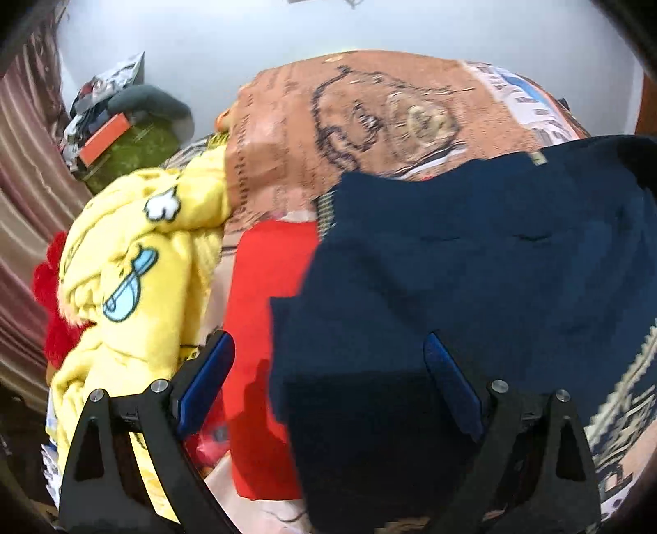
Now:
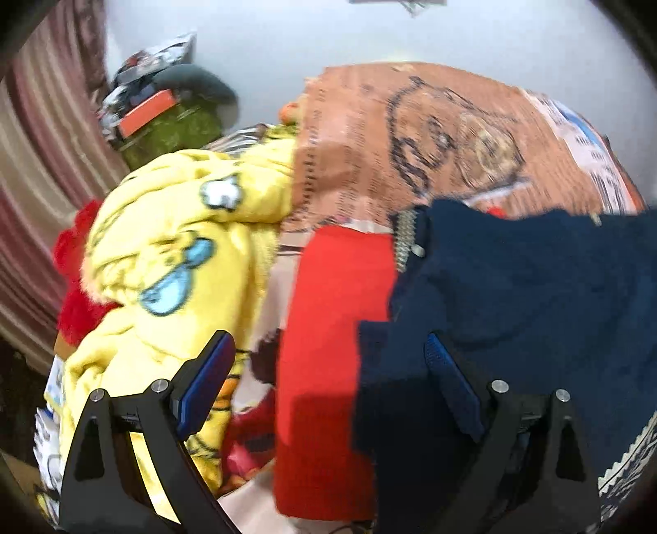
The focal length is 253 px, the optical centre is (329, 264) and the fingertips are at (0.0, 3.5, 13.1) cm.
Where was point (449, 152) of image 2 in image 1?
[379, 132]
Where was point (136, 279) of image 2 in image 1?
[100, 296]
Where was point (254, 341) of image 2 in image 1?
[203, 336]
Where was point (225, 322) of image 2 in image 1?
[170, 321]
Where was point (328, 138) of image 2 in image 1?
[254, 140]
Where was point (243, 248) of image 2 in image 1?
[184, 253]
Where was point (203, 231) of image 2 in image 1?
[146, 243]
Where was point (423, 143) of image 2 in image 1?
[349, 128]
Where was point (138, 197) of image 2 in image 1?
[96, 222]
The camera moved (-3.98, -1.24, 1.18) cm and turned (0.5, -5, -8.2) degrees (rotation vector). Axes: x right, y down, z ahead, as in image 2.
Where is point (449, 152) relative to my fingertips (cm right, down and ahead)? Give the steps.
In image 1: (379, 132)
Lens distortion: too large to triangulate
Depth by eye ≈ 26.9 cm
Right of the camera ≈ 15.1 cm
Down from the camera ≈ -14.1 cm
From the fingertips = (right, down, depth) - fingertips = (15.1, -14.1, 26.9) - (0.0, 3.5, 13.1) = (15.1, -17.6, 13.8) cm
Between the fingers? no
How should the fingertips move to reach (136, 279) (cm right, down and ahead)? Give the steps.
In image 1: (100, 296)
Lens distortion: too large to triangulate
Depth by eye ≈ 19.5 cm
Right of the camera ≈ -19.0 cm
Down from the camera ≈ 1.5 cm
From the fingertips = (right, down, depth) - fingertips = (-19.0, 1.5, 19.5) - (0.0, 3.5, 13.1) = (-19.0, -2.0, 6.4) cm
Between the fingers? no
